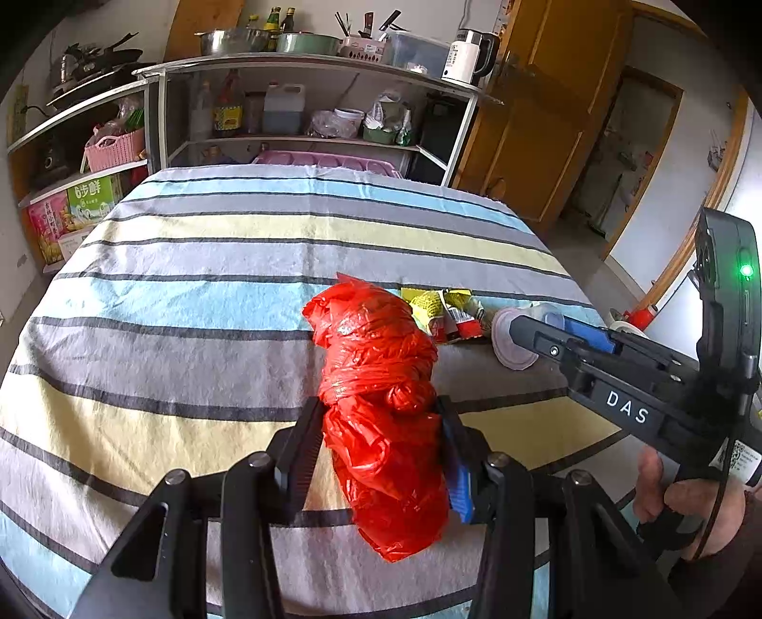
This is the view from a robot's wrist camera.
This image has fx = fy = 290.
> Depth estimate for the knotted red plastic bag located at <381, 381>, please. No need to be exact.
Somewhere near 10 centimeters.
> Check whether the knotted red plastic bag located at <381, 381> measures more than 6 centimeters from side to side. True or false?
False.
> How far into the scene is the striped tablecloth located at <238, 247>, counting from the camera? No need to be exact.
21 centimeters.
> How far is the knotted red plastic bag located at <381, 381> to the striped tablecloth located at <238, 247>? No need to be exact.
The distance is about 18 centimeters.
